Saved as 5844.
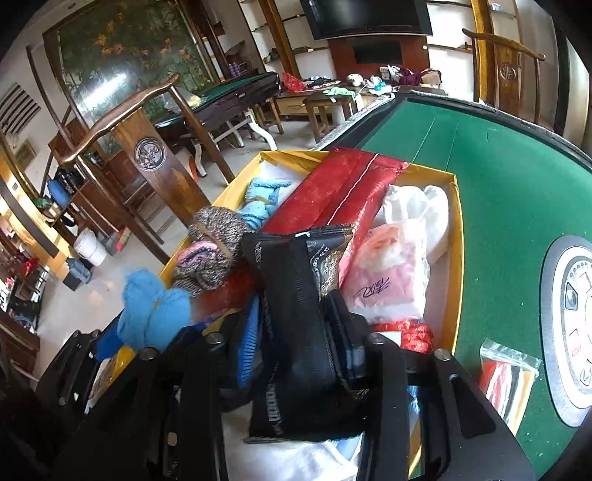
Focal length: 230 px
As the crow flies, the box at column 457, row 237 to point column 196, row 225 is 20.0 cm.
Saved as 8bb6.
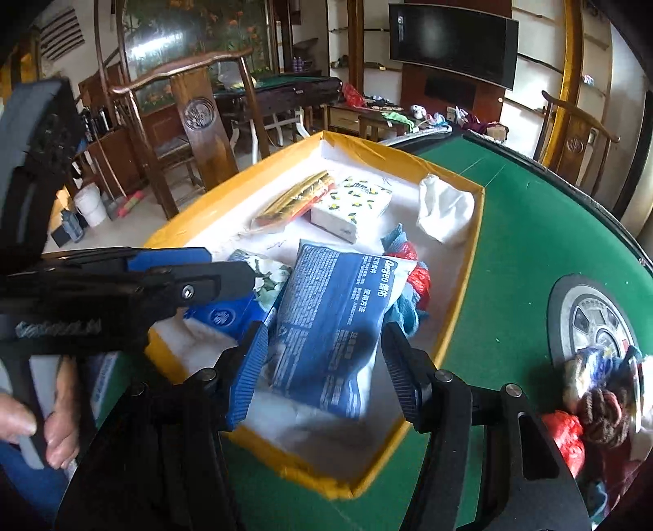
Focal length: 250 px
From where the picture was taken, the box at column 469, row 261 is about 16.2 cm away.
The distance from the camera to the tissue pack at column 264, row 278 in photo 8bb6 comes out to 17.1 cm.
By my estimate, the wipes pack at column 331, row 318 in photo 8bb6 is 13.8 cm from the camera.
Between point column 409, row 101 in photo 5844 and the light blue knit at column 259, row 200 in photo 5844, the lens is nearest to the light blue knit at column 259, row 200 in photo 5844.
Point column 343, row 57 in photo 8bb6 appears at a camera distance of 219.1 cm.
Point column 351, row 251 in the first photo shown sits 14.5 cm from the camera.
